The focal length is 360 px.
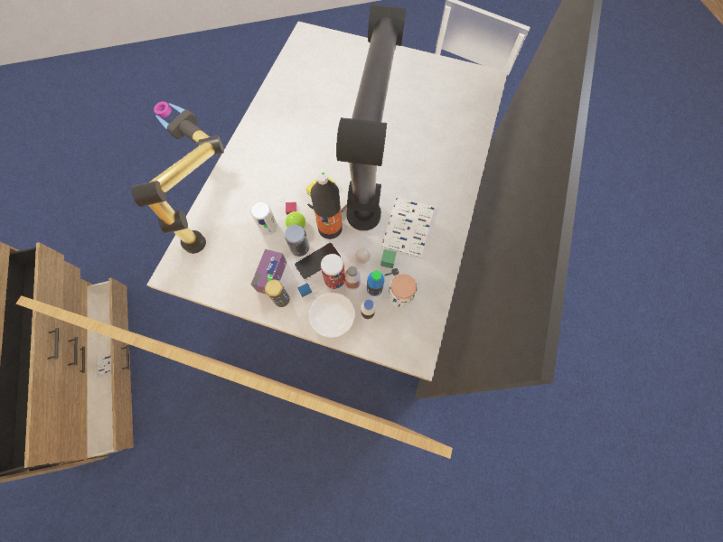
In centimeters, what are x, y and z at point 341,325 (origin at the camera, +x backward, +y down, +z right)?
(-116.2, 17.9, -6.6)

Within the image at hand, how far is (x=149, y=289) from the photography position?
81.00 inches

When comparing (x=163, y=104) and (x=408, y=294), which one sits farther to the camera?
(x=163, y=104)

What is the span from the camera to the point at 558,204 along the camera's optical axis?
2.402 ft

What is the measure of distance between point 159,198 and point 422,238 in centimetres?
83.2

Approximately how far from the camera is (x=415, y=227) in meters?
1.288

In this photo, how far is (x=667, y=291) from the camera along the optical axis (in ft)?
6.848

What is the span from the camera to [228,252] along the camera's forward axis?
1.256 metres

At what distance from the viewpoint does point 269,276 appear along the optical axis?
1140 millimetres

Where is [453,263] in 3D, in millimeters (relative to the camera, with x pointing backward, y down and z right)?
(-1250, -27, 322)

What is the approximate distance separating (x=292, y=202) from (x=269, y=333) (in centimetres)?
93.2

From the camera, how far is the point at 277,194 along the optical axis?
1342mm

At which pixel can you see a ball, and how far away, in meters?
(362, 255), 1.199 meters

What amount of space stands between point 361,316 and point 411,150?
2.325 feet

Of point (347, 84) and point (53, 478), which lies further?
point (53, 478)

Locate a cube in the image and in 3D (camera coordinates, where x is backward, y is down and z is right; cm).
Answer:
(388, 258), at (-120.5, -4.1, 9.0)

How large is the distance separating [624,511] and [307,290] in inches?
73.34

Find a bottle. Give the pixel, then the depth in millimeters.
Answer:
[326, 207], 1074 millimeters

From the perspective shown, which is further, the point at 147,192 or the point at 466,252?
the point at 466,252

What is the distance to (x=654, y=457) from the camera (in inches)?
69.86
